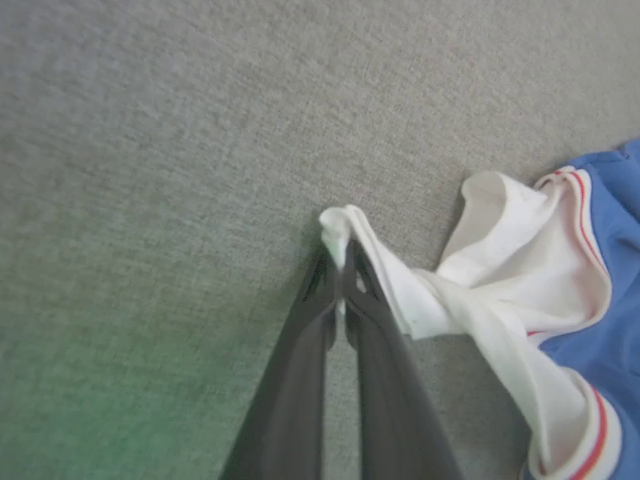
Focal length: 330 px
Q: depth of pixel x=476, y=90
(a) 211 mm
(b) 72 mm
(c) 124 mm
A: (c)
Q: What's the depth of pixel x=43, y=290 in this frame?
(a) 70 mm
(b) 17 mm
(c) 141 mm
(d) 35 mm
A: (a)
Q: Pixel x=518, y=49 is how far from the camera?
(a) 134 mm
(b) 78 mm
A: (a)
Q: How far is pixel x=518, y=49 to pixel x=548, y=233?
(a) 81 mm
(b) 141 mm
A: (a)
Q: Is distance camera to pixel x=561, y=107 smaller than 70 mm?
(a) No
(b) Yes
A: (a)
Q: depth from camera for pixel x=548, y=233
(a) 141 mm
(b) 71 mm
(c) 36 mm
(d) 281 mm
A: (a)
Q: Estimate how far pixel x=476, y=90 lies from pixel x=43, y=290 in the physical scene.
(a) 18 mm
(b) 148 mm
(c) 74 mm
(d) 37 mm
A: (b)
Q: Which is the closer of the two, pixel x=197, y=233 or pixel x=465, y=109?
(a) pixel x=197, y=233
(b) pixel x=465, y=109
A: (a)
